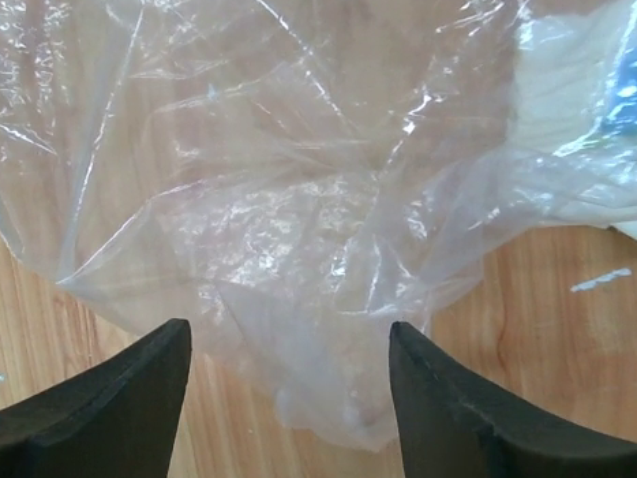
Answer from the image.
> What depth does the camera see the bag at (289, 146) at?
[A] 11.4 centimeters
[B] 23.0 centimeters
B
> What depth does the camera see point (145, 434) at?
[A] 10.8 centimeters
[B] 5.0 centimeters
A
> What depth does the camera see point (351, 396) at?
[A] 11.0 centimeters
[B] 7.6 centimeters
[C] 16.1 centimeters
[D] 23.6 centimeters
D
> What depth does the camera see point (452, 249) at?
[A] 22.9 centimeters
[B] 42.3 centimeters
A
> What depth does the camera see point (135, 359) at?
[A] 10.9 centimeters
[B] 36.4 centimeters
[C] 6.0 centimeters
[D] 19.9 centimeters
A
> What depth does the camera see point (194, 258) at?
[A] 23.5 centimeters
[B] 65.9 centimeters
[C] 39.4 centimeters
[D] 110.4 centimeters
A
